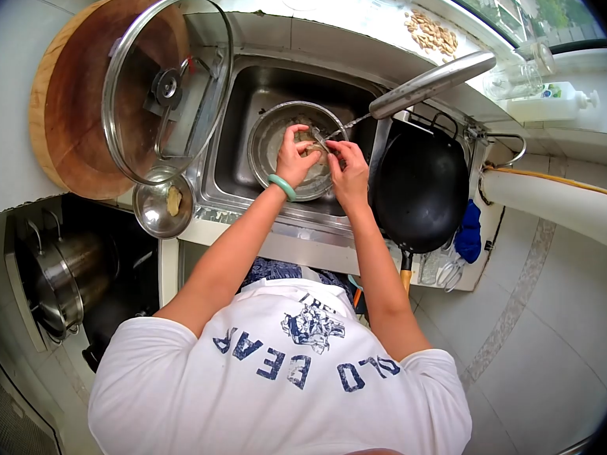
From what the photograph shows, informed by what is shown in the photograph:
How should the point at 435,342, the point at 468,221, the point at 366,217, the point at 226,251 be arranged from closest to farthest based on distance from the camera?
the point at 226,251
the point at 366,217
the point at 468,221
the point at 435,342

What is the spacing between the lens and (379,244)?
42.0 centimetres

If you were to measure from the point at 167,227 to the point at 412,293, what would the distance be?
1167 millimetres

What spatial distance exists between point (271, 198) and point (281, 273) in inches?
6.01

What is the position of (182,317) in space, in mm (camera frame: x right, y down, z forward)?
(-149, 113, 257)

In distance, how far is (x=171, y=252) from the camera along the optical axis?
1.940 feet

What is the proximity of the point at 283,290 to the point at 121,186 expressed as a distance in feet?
1.172

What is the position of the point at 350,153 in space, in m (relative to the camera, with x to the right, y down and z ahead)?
(0.089, -0.138, 0.429)

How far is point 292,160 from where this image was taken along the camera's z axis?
43.2 centimetres

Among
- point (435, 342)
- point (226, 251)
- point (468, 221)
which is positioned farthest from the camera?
point (435, 342)

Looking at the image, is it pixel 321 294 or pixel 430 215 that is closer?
pixel 321 294

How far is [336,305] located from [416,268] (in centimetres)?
38.8

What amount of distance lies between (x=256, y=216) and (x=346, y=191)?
6.59 inches

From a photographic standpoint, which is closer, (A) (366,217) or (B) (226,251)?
(B) (226,251)

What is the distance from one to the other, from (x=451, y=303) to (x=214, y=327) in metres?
0.893

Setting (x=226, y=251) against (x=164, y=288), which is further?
(x=164, y=288)

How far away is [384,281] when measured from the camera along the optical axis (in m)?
0.414

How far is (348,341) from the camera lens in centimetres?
26.4

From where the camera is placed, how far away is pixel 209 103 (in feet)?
1.594

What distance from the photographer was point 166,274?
60.8cm

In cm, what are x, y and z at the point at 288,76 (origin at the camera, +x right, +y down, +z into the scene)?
(-3.6, -42.0, 57.5)

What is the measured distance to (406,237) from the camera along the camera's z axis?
0.619 meters

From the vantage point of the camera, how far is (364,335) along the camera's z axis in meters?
0.283
